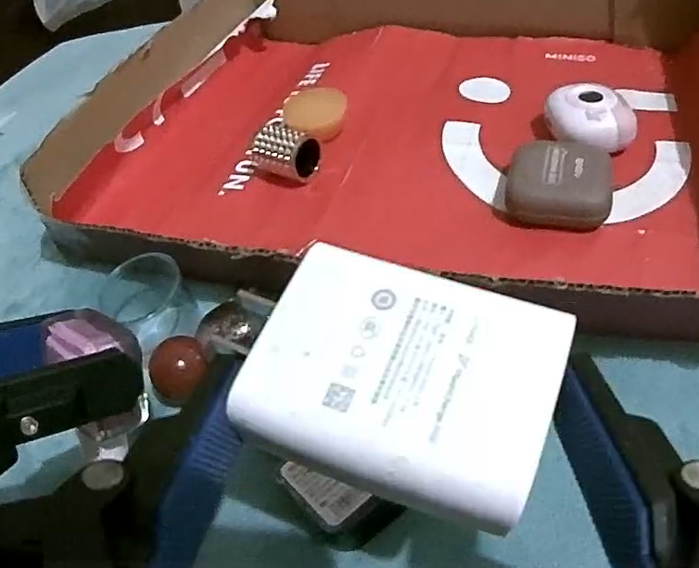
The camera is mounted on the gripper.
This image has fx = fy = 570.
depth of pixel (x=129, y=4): 133.6 cm
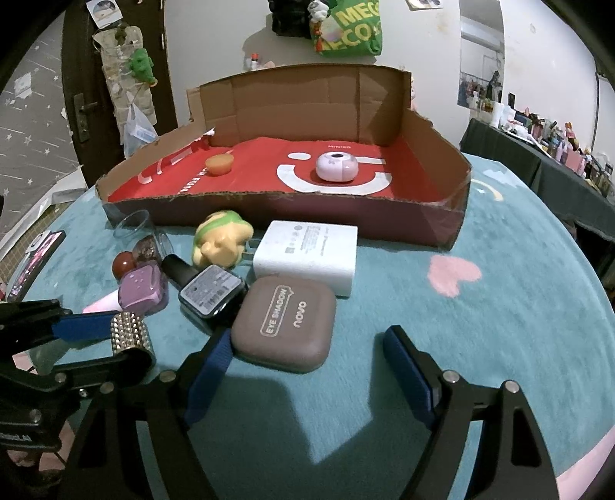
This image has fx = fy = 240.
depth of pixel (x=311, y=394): 9.8 cm
